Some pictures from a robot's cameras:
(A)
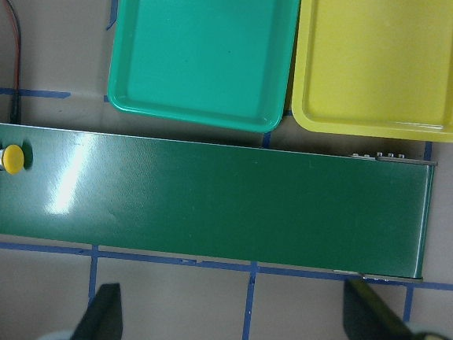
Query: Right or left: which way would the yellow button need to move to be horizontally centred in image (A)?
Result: right
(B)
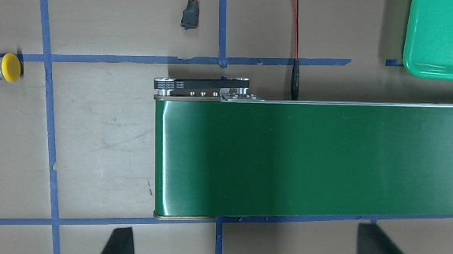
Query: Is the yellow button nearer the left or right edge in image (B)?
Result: left
